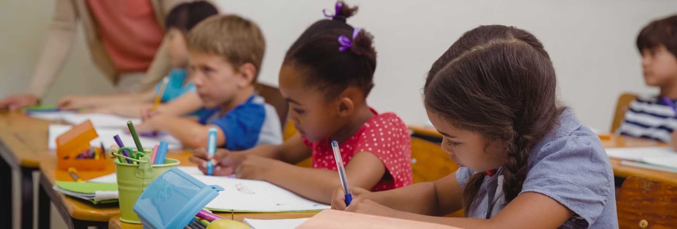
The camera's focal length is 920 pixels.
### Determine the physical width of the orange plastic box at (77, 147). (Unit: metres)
~0.09 metres

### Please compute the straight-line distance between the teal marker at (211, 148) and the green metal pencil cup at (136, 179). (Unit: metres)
~0.40 metres

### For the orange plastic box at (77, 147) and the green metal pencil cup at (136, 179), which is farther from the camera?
the orange plastic box

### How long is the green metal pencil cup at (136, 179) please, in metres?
~0.11 metres

